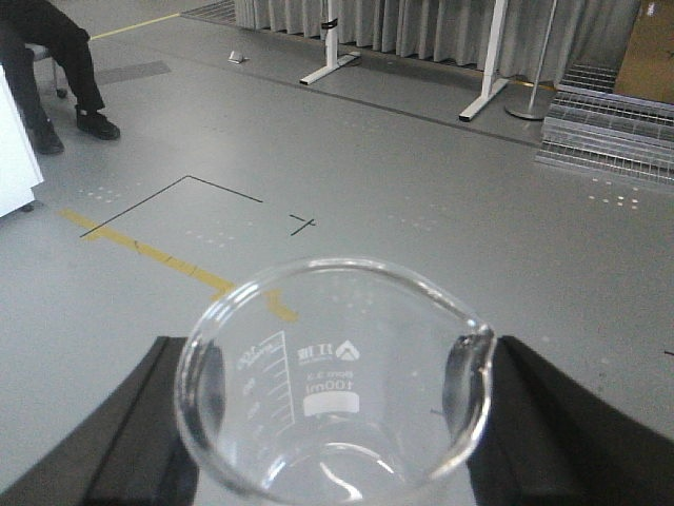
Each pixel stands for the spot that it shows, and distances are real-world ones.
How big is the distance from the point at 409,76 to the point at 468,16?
48.6 centimetres

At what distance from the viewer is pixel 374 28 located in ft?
11.738

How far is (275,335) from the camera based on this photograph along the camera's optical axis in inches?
5.06

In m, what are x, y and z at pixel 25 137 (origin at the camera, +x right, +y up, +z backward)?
(-1.145, 0.361, -1.928)

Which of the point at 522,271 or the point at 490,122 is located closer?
the point at 522,271

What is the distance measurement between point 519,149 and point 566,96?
0.390 meters

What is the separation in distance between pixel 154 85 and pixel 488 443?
341.8cm

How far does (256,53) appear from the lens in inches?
144.96

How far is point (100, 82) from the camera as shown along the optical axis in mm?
3198

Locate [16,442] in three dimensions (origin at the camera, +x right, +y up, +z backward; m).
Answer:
(-0.765, -0.493, -1.247)

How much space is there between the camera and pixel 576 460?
8.4cm

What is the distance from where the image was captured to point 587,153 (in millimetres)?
2464

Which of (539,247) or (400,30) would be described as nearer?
(539,247)

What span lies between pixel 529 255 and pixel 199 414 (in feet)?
6.198

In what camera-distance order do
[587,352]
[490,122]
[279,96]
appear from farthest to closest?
[279,96] → [490,122] → [587,352]

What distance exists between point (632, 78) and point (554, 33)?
71.6 cm

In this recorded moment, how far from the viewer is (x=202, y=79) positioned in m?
3.263

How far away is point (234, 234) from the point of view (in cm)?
194.3

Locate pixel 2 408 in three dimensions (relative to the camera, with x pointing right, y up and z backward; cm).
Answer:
(-84.6, -43.7, -132.3)

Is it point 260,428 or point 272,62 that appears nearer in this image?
point 260,428

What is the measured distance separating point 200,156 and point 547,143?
65.29 inches

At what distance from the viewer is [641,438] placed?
8.1 cm

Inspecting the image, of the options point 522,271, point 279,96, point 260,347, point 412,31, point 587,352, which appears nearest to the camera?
point 260,347
